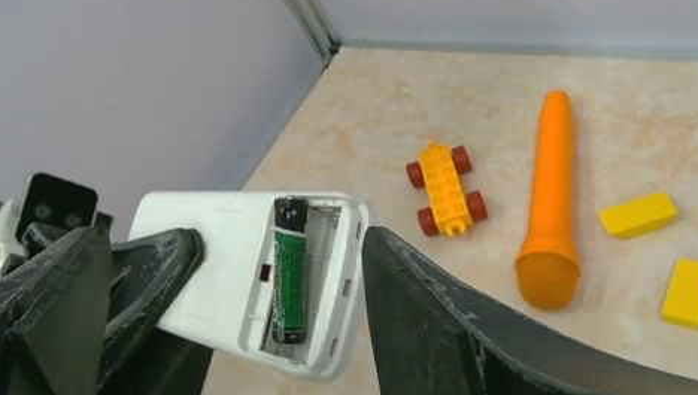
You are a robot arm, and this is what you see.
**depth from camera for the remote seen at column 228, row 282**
20.8 centimetres.

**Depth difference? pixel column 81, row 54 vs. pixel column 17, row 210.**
33.8 centimetres more distance.

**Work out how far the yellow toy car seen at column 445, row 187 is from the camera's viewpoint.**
About 64.5 centimetres.

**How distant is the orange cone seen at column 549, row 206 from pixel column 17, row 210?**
Close to 43.0 centimetres.

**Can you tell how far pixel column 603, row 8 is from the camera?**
Its depth is about 69.5 centimetres.

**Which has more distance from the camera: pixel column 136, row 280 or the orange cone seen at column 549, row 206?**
My answer is the orange cone seen at column 549, row 206.

